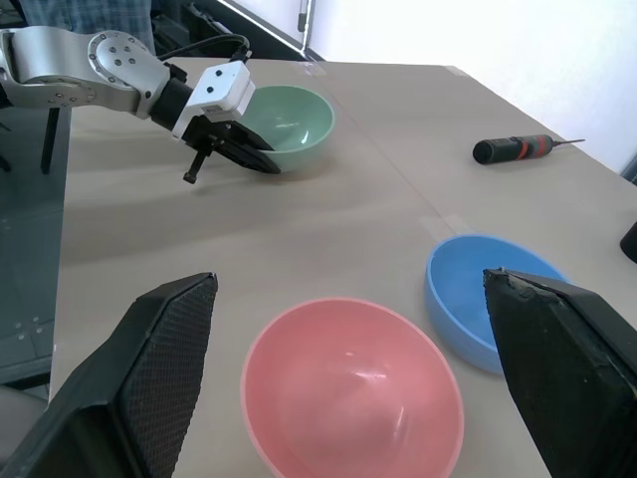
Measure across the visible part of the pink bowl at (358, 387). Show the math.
Actual span ≈ 13.3 cm
Opposite edges: (242, 387), (458, 387)
Apparent span = 458 - 242 = 216 px
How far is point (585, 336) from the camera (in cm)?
6.6
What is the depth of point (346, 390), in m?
0.286
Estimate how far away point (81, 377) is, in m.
0.060
